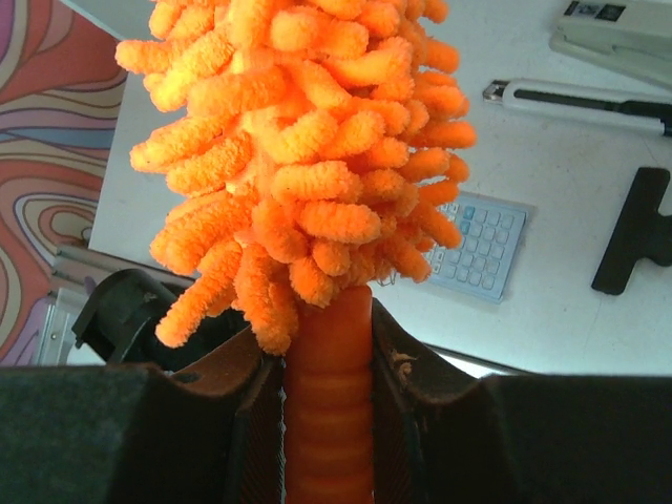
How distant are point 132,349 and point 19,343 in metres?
0.383

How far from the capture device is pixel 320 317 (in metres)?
0.103

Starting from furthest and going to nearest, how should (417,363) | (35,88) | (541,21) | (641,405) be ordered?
(35,88) → (541,21) → (417,363) → (641,405)

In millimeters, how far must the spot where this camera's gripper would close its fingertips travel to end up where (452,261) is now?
229

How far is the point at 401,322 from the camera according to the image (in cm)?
38.2

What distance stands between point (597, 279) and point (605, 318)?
30 mm

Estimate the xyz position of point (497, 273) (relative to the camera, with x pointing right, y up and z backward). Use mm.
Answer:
(133, -14, -340)

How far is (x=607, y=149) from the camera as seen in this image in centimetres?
32.8

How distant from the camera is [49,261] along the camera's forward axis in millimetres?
594

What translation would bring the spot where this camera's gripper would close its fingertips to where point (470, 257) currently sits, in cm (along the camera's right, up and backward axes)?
(11.6, 1.6, -19.9)

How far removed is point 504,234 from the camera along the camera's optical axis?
0.339 m

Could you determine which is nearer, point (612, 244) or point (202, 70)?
point (202, 70)

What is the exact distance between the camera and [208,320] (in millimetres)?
401

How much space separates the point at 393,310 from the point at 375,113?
31.2 centimetres

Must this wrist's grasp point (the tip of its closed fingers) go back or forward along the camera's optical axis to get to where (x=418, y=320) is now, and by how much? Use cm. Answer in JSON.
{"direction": "forward", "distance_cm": 22.7}

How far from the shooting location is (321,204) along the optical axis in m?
0.090

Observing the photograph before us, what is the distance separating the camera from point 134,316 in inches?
13.04

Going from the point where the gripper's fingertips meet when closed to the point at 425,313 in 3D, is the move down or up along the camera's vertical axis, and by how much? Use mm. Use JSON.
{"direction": "down", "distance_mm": 34}

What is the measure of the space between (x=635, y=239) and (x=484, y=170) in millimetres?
127

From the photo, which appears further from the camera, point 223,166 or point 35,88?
point 35,88

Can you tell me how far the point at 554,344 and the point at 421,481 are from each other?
1.037 ft

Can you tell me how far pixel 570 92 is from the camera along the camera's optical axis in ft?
1.108

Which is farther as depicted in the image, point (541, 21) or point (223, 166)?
point (541, 21)

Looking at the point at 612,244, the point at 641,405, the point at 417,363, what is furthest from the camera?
the point at 612,244

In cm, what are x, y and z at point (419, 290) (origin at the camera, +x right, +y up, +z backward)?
(7.7, -3.1, -37.8)

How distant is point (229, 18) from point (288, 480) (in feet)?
0.367

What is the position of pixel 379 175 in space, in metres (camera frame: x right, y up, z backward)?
(0.010, 0.018, -0.095)
